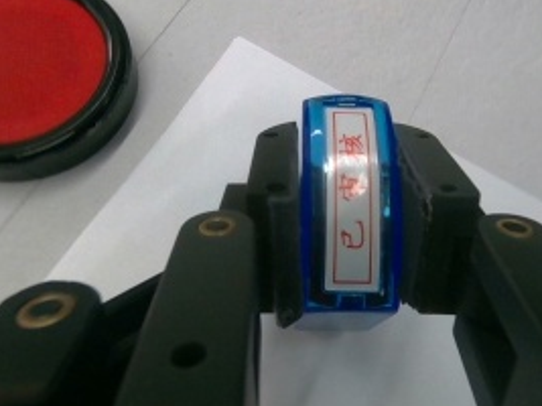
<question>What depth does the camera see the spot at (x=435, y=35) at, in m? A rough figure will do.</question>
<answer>Estimated at 0.17 m.</answer>
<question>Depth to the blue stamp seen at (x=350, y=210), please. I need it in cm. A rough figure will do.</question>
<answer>Looks like 8 cm.</answer>
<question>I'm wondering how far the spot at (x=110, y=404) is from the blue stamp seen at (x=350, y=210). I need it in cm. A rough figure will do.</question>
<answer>About 5 cm.</answer>
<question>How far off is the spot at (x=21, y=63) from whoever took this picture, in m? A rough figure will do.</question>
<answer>0.14 m or so.</answer>
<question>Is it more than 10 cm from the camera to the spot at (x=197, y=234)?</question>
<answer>no</answer>
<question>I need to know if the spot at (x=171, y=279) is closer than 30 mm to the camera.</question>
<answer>no</answer>
